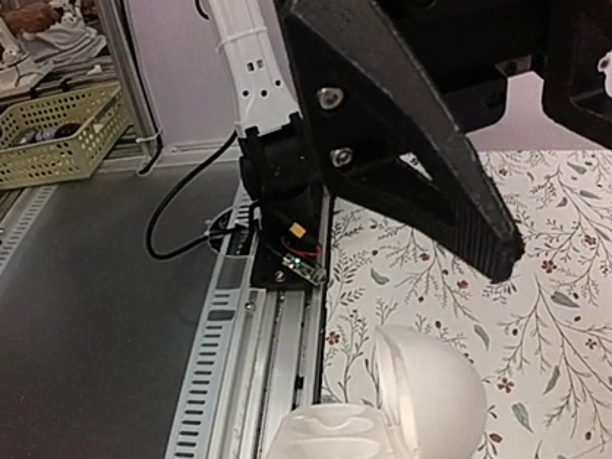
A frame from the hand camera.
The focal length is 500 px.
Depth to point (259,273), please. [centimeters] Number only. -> 54.6
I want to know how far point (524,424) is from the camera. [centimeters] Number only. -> 38.1
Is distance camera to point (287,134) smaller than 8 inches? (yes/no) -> no
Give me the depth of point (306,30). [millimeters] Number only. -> 110
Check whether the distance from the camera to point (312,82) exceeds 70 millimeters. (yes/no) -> yes
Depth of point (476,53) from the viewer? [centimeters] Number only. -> 14.8
